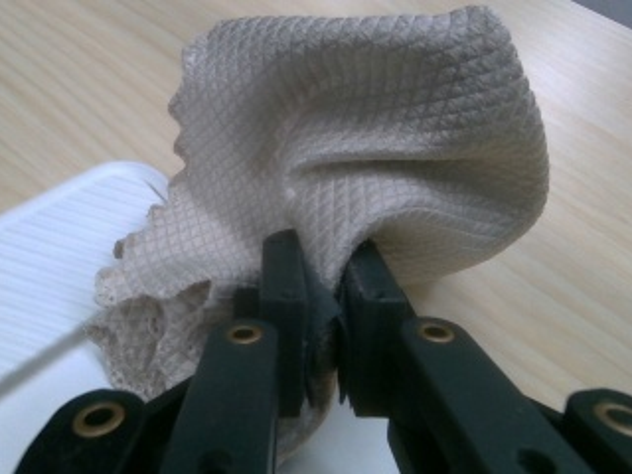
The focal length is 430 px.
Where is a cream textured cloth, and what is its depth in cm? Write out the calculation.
Location: (362, 131)
Edges: (148, 226), (522, 71)
Size in pixels = √((522 - 148)² + (226 - 71)²) = 405 px
Physical size ≈ 8.7 cm
Distance = focal length × physical size / size in pixels = 430 × 8.7 / 405 = 9.2 cm
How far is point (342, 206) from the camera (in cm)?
8.8
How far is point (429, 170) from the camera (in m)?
0.090
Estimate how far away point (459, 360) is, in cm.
6.2
